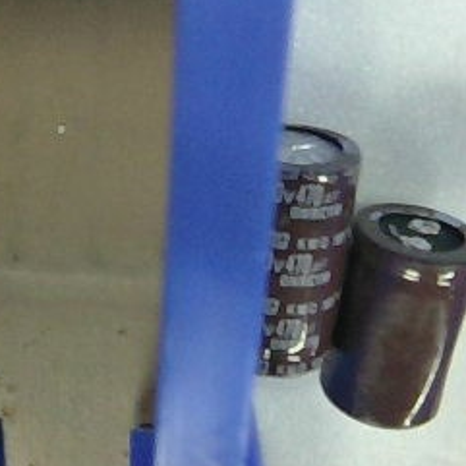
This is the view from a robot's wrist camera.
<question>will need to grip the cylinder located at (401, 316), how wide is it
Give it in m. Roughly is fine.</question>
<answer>approximately 0.03 m</answer>
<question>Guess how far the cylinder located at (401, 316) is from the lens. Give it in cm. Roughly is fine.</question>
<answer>approximately 22 cm</answer>
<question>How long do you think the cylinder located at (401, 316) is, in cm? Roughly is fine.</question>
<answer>approximately 6 cm</answer>
